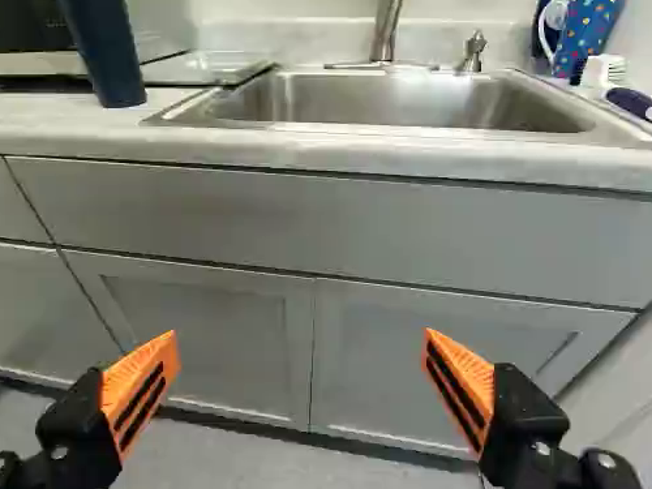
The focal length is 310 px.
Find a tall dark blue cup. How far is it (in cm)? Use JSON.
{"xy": [101, 33], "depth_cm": 42.1}
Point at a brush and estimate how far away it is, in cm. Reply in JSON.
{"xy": [642, 104], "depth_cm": 41.2}
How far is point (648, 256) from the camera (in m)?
0.41
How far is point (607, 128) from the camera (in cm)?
38.4
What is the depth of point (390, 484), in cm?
88.4
